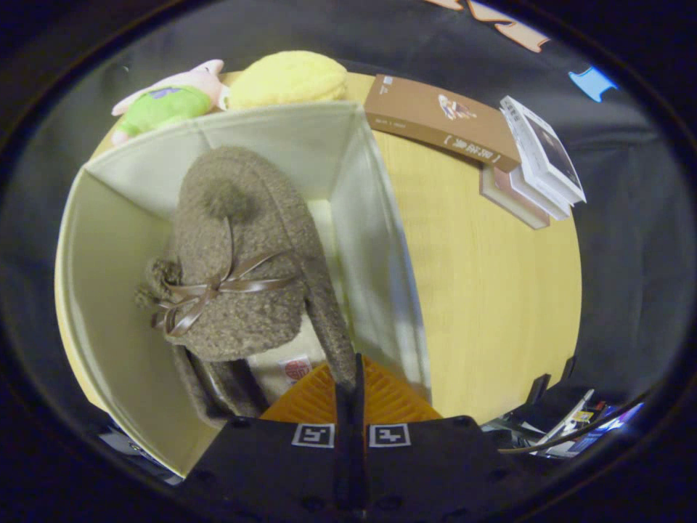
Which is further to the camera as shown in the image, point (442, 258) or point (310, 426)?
point (442, 258)

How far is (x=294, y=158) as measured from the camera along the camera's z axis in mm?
161

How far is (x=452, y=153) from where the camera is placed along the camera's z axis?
345 millimetres

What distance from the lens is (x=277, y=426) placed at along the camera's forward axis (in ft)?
0.200

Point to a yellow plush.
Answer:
[287, 75]

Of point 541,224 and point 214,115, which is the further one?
point 541,224

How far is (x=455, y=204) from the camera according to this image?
1.067ft

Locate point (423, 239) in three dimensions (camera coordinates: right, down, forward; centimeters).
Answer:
(9.9, -3.4, 30.1)

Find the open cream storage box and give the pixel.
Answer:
[102, 290]

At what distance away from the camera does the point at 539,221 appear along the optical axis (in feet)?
1.103

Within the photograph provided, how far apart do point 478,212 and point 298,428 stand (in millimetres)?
389

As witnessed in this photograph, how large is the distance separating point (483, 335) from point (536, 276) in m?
0.187

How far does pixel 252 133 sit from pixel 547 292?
1.791 ft

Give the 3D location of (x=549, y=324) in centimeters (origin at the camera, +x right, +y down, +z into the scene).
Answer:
(41.9, 14.5, 34.8)

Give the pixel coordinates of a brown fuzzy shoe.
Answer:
[241,247]

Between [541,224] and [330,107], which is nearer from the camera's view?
[330,107]

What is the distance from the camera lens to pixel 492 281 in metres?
0.320

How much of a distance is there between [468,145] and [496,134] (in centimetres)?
8.0

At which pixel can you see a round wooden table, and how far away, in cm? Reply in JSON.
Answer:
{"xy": [494, 290], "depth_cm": 31.9}

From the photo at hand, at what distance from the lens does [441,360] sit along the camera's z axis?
281 mm

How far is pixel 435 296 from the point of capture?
0.292 meters
